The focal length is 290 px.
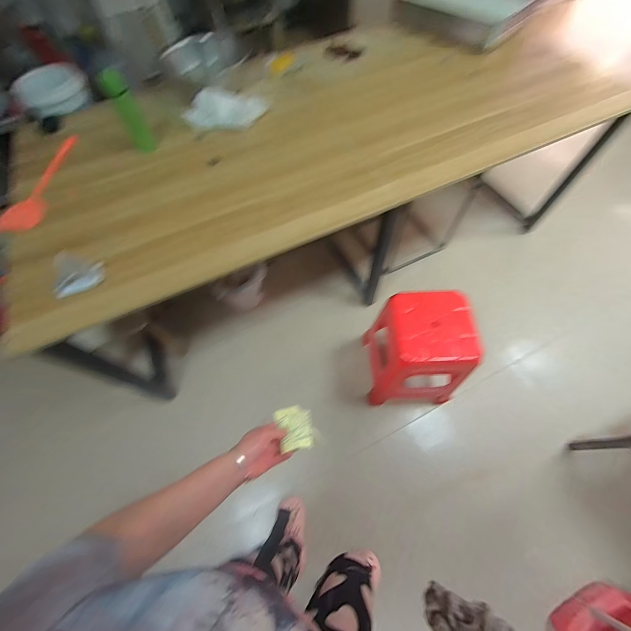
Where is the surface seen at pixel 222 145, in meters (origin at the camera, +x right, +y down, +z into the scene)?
(-0.360, -0.659, 1.112)

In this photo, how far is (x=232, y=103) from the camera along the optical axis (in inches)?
47.86

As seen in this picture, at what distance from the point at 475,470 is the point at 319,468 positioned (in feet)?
2.324

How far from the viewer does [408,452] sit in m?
1.343

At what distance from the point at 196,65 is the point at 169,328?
3.799ft

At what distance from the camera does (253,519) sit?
1.166m

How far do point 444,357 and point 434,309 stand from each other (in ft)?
0.572

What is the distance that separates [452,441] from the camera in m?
1.349

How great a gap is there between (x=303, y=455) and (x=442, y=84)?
179.4cm

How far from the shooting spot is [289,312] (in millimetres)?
1759

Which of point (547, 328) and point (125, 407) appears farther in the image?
point (547, 328)

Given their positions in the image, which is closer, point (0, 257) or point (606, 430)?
point (0, 257)

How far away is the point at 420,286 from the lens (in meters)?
1.711

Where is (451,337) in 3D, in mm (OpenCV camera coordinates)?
(458, 75, 965)

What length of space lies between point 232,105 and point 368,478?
171.6 cm

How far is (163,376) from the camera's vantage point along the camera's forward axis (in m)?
1.445

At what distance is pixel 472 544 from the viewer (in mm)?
1178

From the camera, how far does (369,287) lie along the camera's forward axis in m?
1.463

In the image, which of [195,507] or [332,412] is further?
[332,412]

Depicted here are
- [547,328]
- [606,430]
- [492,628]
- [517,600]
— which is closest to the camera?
[492,628]

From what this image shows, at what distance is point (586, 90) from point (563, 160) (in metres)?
0.363

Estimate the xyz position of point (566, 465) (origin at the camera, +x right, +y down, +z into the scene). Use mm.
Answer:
(1051, 627, 1201)

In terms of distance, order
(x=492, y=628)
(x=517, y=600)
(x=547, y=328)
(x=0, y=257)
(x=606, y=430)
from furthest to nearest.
(x=547, y=328) > (x=606, y=430) > (x=517, y=600) > (x=0, y=257) > (x=492, y=628)
